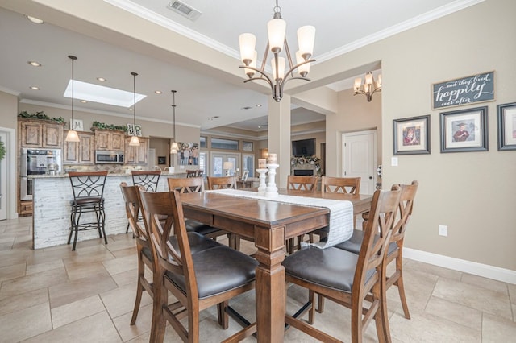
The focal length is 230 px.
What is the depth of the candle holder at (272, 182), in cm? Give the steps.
Edges: (272, 163), (272, 197)
Real size: about 27.9 cm
Size in the image = 197 - 163 = 34 px
Distance = focal length * real size / size in the image = 230 * 27.9 / 34 = 188.7 cm
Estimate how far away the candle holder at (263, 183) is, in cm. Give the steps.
Edges: (262, 168), (263, 195)
Real size: about 23.9 cm
Size in the image = sqrt((263 - 262)^2 + (195 - 168)^2) = 27 px
Distance = focal length * real size / size in the image = 230 * 23.9 / 27 = 203.6 cm
